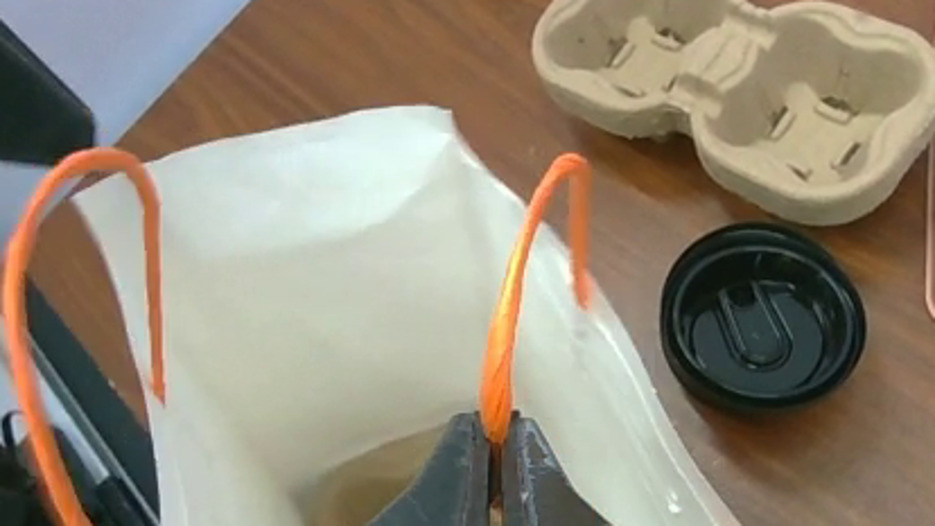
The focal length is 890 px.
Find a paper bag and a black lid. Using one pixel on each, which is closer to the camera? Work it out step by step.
Paper bag: at (335, 251), depth ~ 26.5 cm
Black lid: at (762, 314), depth ~ 41.8 cm
Compare the depths: 26.5 < 41.8
Answer: paper bag
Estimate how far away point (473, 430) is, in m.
0.138
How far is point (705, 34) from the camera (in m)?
0.467
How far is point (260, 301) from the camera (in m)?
0.271
